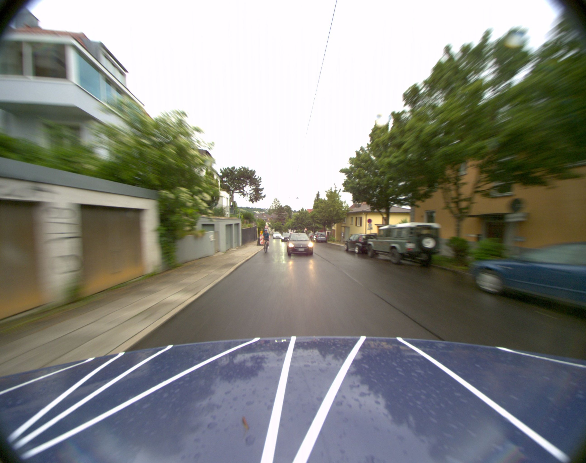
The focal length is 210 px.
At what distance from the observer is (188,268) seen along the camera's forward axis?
29.2 feet

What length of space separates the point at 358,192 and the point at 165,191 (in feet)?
42.5

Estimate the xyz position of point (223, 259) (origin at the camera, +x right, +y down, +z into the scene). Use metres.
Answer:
(-4.11, 1.48, 12.05)

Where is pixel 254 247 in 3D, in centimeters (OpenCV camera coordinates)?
(-424, 142, 2189)

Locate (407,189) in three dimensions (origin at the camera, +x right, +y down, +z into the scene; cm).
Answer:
(713, -281, 1299)

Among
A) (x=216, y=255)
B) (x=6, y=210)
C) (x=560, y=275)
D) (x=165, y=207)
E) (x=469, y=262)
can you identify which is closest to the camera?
(x=6, y=210)

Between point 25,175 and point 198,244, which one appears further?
point 198,244

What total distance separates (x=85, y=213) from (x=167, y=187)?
3520 mm

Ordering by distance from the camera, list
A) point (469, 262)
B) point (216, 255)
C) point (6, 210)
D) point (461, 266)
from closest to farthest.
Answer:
point (6, 210)
point (461, 266)
point (469, 262)
point (216, 255)

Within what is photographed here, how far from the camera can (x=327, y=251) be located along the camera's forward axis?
16645 mm

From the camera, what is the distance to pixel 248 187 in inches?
1636

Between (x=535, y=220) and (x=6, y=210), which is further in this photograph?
(x=535, y=220)

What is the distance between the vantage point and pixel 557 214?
8.74 meters

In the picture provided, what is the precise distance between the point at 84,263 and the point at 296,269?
639 centimetres

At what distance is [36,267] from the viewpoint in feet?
12.8

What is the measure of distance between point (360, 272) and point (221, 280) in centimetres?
524

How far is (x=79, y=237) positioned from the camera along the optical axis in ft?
15.4

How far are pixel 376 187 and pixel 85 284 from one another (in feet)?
48.5

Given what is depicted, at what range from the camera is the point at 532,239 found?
9.61 m

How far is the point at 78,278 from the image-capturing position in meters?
4.66

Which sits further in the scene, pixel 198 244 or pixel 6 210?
pixel 198 244

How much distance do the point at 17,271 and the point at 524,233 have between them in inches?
677

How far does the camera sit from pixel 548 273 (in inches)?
158
